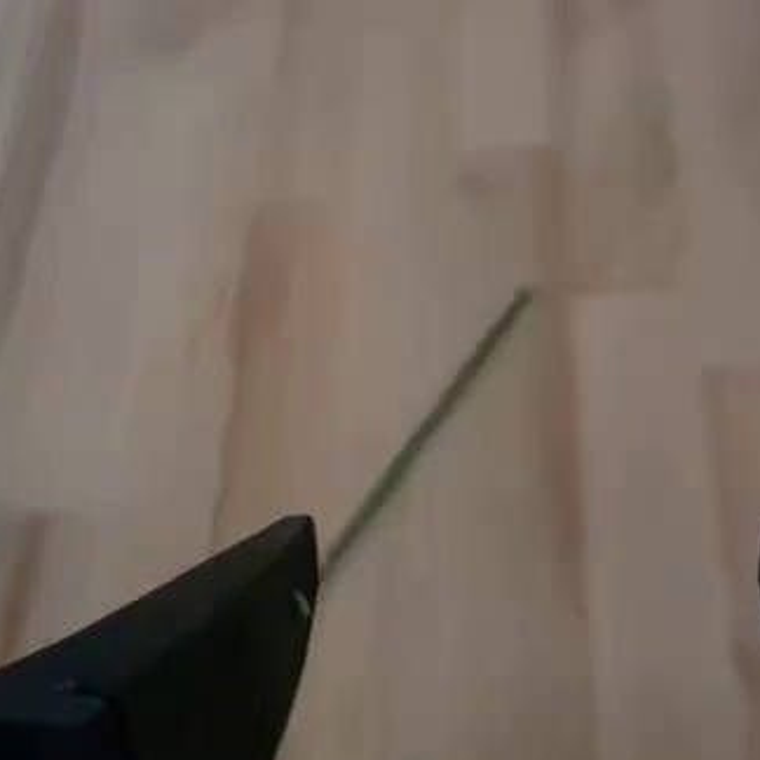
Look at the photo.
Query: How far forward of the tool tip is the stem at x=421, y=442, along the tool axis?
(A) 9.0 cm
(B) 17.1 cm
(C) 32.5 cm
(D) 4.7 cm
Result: B
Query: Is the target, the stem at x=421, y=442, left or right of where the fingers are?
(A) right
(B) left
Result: B
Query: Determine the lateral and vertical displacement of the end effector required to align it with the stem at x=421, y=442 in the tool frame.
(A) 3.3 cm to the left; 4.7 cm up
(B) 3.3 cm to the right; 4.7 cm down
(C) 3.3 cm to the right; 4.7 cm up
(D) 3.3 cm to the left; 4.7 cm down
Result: D
